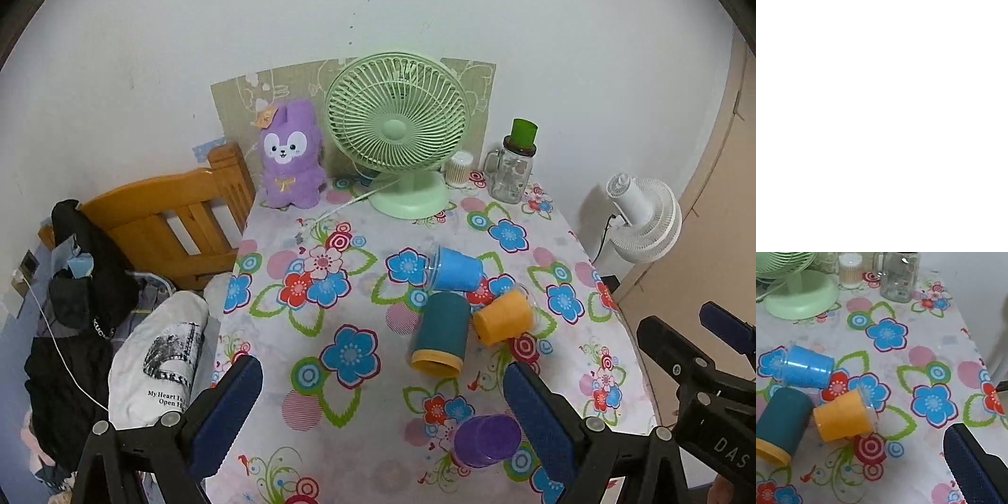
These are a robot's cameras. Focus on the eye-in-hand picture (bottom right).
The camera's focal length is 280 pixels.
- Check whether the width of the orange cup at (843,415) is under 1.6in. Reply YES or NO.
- NO
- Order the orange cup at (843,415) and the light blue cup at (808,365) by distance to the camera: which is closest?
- the orange cup
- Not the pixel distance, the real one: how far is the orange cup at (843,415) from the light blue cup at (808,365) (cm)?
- 10.5cm
